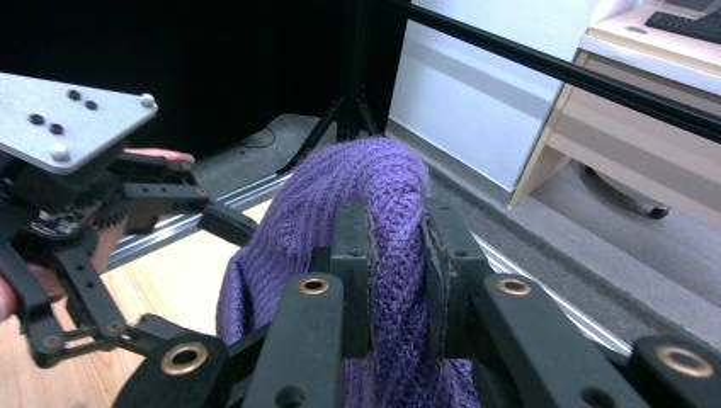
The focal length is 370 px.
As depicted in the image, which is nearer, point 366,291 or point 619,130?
point 366,291

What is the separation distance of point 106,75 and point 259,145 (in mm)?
730

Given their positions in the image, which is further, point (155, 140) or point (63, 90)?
point (155, 140)

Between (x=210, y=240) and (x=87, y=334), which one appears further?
(x=210, y=240)

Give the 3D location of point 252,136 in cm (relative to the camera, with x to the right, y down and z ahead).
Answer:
(-53.9, -33.5, 185.4)

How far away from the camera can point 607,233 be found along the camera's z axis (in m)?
1.494

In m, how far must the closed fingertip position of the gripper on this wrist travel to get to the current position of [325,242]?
0.035

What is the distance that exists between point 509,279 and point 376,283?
0.031 metres

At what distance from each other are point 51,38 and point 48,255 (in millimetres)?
1207

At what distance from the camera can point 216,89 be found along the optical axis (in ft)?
4.817

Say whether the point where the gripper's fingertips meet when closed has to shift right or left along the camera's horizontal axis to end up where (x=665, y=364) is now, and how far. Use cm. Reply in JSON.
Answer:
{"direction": "right", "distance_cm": 3.5}

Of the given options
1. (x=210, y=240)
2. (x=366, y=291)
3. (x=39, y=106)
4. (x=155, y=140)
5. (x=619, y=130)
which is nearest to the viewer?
(x=366, y=291)

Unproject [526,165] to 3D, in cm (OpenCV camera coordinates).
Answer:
(65.5, -14.9, 145.1)

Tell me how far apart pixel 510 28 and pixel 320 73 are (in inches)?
34.76

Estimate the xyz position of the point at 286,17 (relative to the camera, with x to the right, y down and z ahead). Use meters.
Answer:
(-0.296, -0.749, 1.484)

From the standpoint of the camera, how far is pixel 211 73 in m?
1.414

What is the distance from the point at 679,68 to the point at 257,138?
5.292 feet

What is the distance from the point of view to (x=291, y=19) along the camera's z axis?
59.30 inches

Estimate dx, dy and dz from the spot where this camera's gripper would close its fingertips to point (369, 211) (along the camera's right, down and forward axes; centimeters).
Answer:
(-0.6, -0.4, -0.8)

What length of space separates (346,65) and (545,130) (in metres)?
0.792

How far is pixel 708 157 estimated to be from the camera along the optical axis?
1.050 metres

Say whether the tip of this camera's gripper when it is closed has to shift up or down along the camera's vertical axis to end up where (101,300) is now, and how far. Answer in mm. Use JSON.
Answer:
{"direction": "down", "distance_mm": 39}

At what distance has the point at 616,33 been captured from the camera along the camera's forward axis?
40.61 inches

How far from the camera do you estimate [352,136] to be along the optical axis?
169.5cm

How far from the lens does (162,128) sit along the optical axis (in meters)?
1.403

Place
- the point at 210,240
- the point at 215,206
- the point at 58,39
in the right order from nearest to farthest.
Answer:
the point at 215,206
the point at 210,240
the point at 58,39

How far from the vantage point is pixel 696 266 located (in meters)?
1.403
